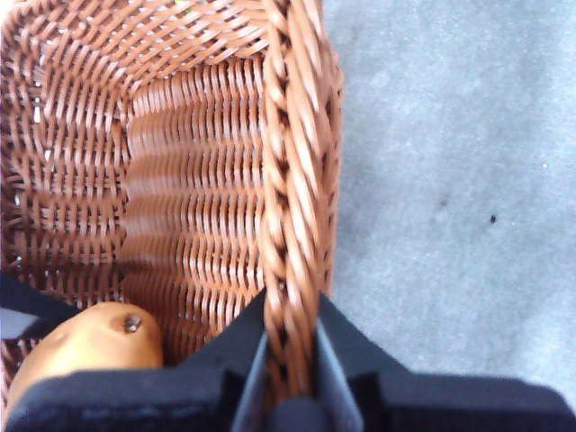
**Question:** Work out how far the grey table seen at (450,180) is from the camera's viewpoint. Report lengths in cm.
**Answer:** 20.9 cm

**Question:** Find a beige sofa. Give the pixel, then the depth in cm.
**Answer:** not visible

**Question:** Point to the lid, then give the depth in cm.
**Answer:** not in frame

